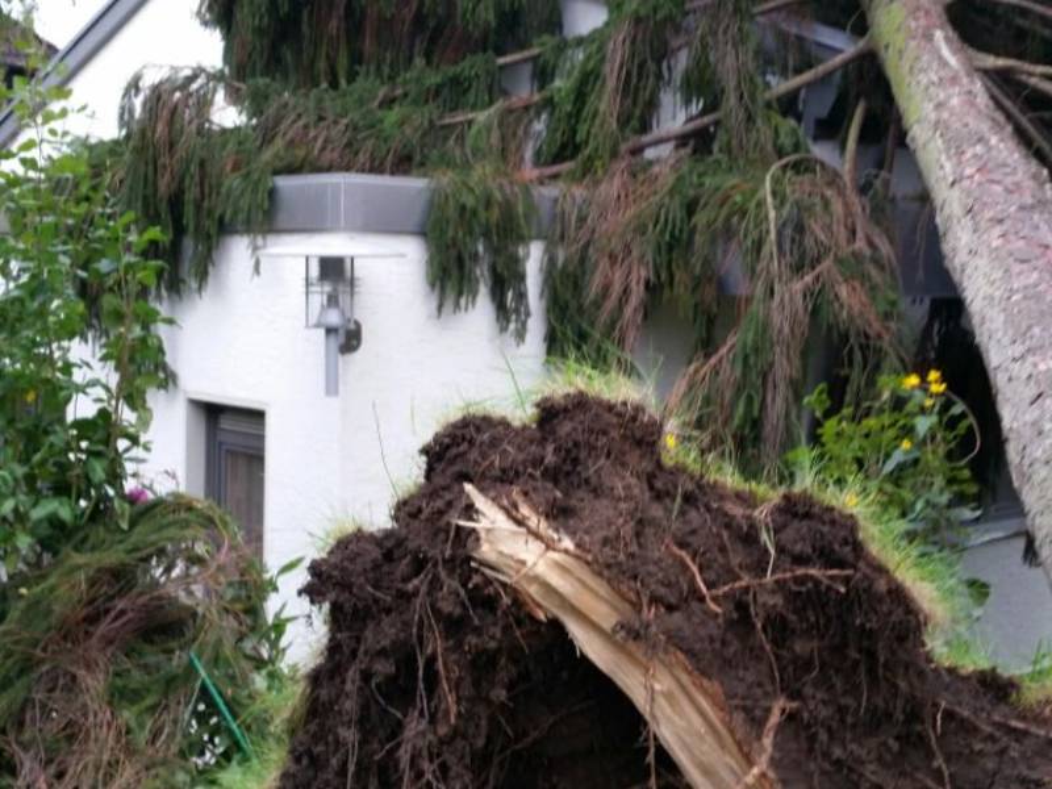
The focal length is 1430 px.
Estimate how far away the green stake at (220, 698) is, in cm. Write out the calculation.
Edge pixels: (190, 651), (251, 757)
True span ≈ 36.0 cm
Span in the image = sqrt((251 - 190)^2 + (757 - 651)^2) = 122 px
Depth = focal length * true span / span in the image = 1430 * 36.0 / 122 = 422.0 cm
